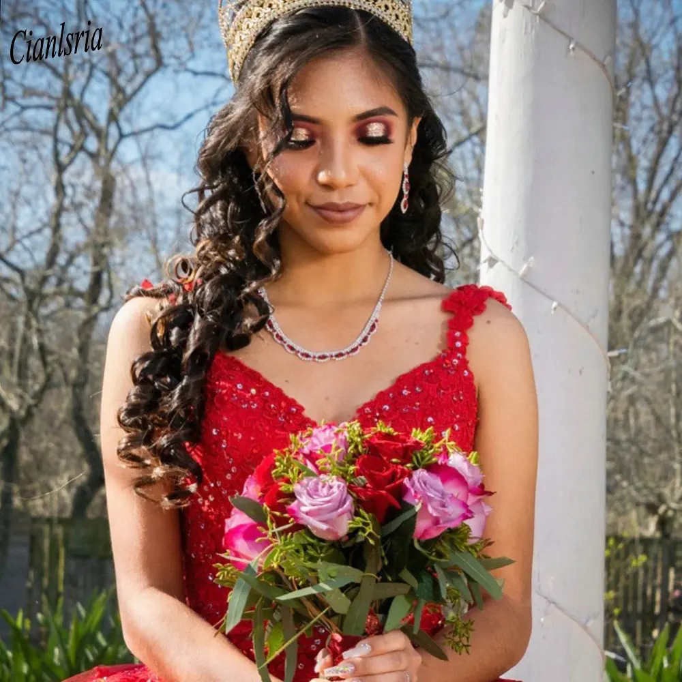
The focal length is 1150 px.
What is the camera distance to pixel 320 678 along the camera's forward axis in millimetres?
2289

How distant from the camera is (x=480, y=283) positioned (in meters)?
3.30

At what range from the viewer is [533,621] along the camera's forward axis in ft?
10.1

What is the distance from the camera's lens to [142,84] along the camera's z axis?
377 inches

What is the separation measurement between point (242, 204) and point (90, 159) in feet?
22.7

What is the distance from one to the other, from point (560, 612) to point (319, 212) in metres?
1.25

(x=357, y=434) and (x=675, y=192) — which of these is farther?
(x=675, y=192)

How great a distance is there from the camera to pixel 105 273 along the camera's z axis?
9.88 meters

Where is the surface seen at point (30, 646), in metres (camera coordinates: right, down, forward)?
(-1.38, 1.36, 5.11)

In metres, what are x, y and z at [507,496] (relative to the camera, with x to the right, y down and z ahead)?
(0.42, 0.39, 2.90)

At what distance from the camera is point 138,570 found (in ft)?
9.26

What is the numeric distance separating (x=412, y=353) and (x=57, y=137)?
727 cm

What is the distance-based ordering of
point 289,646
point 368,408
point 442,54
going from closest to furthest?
point 289,646
point 368,408
point 442,54

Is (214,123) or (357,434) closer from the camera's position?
(357,434)

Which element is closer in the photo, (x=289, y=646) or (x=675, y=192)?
(x=289, y=646)

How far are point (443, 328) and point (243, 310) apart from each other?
1.77 ft

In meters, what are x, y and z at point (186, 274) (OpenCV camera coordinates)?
(-0.43, -0.18, 3.20)

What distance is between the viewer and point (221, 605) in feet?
9.36

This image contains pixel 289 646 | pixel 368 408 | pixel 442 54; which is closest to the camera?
pixel 289 646

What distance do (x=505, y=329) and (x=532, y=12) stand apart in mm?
887

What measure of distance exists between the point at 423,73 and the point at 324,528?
5.10 ft

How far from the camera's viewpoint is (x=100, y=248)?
976 cm

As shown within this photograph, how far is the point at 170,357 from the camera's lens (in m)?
2.97
